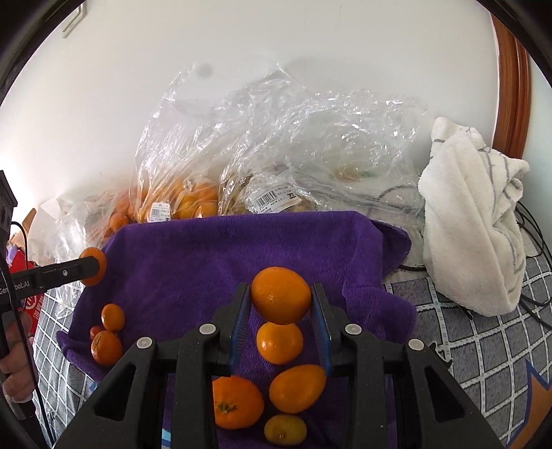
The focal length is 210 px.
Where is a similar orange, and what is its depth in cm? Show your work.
Pixel: (280, 295)
Edges: (258, 273), (302, 316)
Size in the image = √((302 - 258)² + (316 - 273)²) = 62 px
True size ≈ 3.3 cm
Depth = focal length × true size / size in the image = 210 × 3.3 / 62 = 11.2 cm
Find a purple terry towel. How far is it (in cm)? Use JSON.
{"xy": [169, 275], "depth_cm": 22.2}
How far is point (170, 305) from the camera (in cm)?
19.4
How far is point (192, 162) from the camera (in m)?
0.285
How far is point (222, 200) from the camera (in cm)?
25.9
